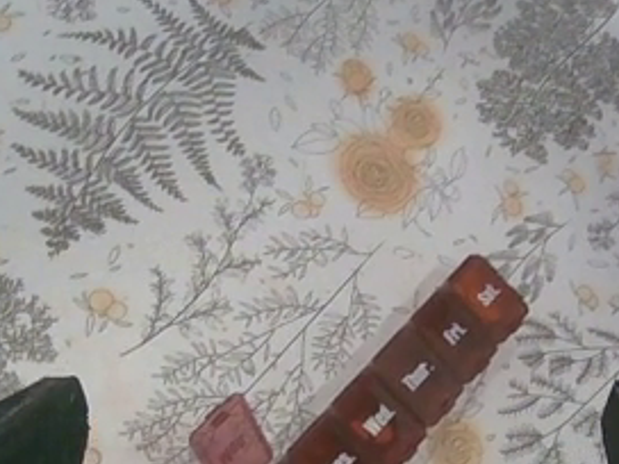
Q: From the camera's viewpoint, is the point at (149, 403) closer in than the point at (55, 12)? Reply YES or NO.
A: YES
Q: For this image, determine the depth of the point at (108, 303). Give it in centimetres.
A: 37.8 cm
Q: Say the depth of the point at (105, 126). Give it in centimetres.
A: 41.2 cm
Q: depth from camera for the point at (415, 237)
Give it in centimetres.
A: 44.2 cm
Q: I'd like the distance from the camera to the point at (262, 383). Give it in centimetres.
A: 38.5 cm
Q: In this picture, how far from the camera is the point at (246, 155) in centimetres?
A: 43.0 cm
